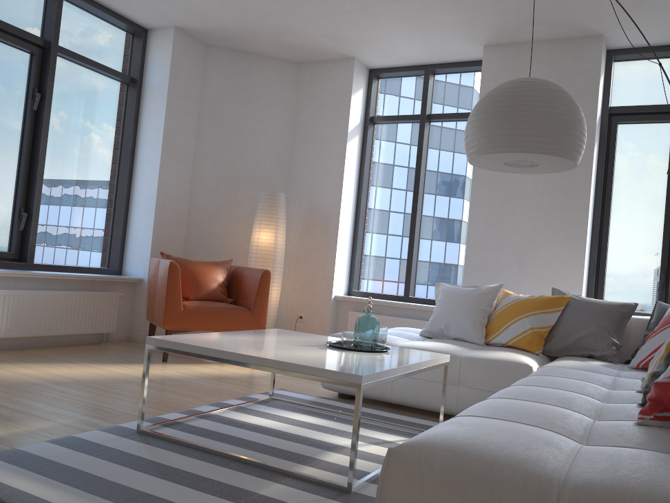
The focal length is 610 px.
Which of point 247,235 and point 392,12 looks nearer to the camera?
point 392,12

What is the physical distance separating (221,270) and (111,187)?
145 cm

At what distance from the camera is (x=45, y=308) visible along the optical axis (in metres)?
4.80

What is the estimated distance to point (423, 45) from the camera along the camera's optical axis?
5.67m

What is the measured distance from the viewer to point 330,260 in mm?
6112

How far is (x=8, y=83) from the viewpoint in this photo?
4.86 m

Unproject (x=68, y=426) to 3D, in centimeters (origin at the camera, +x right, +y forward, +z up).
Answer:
(-122, 279, -80)

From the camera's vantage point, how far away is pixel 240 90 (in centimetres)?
628

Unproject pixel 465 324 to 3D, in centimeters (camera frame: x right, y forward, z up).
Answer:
(90, 418, -50)

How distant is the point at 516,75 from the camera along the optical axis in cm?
540

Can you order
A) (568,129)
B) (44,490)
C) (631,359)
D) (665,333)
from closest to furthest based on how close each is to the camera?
(44,490)
(568,129)
(665,333)
(631,359)

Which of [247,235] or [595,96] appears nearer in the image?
[595,96]

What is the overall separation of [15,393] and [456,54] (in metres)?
4.66

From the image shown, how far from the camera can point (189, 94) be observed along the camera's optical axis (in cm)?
602

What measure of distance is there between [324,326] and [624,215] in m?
2.93

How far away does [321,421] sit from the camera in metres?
3.29

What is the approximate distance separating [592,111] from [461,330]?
90.5 inches

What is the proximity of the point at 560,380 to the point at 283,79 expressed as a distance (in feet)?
15.2

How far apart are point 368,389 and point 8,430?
202 centimetres

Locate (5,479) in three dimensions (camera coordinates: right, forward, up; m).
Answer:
(-1.11, 2.05, -0.77)

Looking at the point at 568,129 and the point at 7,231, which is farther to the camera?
the point at 7,231

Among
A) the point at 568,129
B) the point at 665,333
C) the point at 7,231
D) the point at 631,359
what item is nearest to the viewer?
the point at 568,129

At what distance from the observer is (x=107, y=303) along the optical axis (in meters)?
5.34
